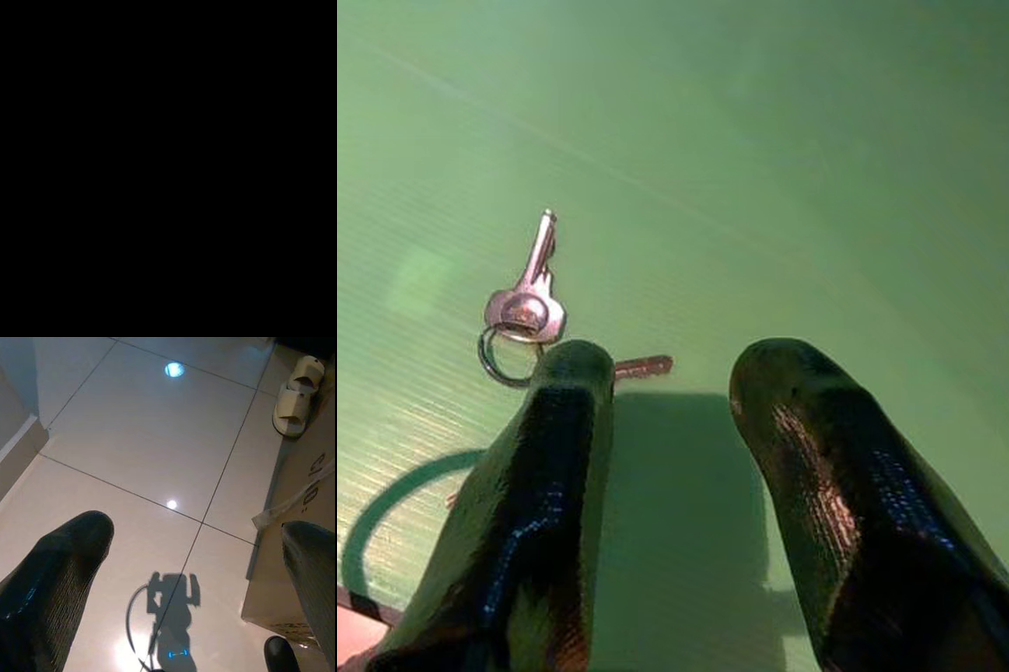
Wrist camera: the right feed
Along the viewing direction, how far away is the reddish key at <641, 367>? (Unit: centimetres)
Roughly 17.0 centimetres from the viewpoint.
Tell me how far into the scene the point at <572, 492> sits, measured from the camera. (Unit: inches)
2.4 inches, roughly.
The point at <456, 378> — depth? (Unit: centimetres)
Maybe 15.6 centimetres.
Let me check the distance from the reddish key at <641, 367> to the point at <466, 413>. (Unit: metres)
They're about 0.052 metres apart.
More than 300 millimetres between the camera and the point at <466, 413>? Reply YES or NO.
NO.
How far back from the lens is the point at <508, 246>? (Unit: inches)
Roughly 7.0 inches from the viewpoint.
